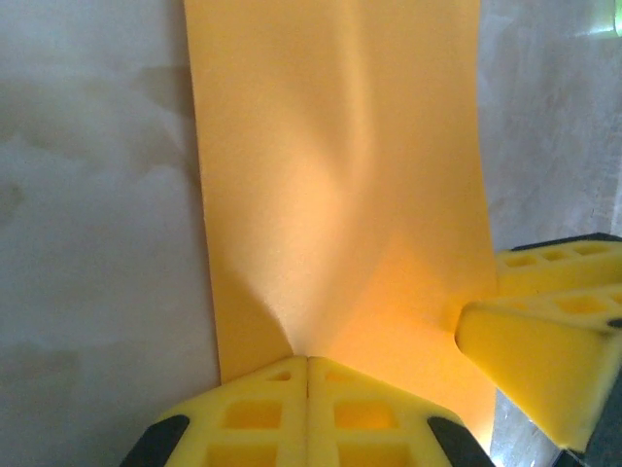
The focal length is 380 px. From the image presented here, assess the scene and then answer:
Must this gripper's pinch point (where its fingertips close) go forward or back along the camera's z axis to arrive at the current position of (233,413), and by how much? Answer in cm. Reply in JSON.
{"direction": "back", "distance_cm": 2.3}

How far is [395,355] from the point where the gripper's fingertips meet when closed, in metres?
0.037

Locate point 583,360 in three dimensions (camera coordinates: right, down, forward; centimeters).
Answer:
(6.5, 2.9, 8.8)

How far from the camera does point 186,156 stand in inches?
2.57

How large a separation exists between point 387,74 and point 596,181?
22.4 centimetres

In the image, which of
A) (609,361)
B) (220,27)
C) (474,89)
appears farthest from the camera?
(474,89)

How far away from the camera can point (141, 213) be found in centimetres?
6.2

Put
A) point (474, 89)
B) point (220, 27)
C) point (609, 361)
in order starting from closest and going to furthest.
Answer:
point (220, 27)
point (609, 361)
point (474, 89)

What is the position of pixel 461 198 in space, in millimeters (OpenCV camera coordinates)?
(53, -13, 128)

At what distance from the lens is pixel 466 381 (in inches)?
5.98

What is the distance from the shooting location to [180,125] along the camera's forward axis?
64 mm

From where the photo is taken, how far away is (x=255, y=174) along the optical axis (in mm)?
74

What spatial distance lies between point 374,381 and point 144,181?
57 millimetres

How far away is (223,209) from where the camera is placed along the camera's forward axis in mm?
71

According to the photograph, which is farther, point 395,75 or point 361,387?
point 395,75

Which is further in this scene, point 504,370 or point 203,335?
point 504,370

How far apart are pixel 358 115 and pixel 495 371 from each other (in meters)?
0.080

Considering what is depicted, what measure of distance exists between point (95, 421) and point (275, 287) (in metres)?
0.040

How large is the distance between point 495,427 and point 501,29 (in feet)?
0.637

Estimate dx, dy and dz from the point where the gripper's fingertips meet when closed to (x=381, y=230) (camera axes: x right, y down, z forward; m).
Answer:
(0.020, -0.036, 0.009)

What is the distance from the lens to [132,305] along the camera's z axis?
0.211 ft

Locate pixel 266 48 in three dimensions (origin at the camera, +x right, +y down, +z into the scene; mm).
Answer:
(-7, -35, 71)

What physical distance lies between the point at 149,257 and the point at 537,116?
0.550ft

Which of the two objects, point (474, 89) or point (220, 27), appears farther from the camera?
point (474, 89)

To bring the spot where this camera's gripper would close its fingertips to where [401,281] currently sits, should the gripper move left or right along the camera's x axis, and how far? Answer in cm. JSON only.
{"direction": "right", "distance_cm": 2.8}

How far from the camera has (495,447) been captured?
21.3 cm

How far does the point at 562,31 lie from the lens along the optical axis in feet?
0.527
